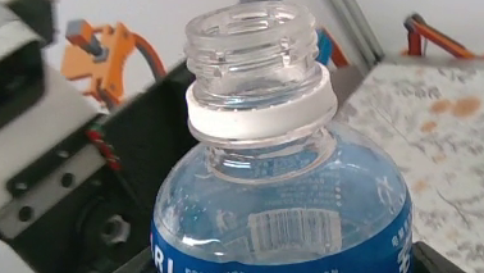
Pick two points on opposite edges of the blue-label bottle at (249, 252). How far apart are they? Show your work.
Real span ≈ 5.8 cm
Endpoints: (153, 258), (411, 244)
Span in pixels = √((411 - 153)² + (258 - 244)²) = 258 px
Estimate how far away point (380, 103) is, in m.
0.793
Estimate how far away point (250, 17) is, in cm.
10.3
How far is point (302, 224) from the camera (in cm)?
10.2
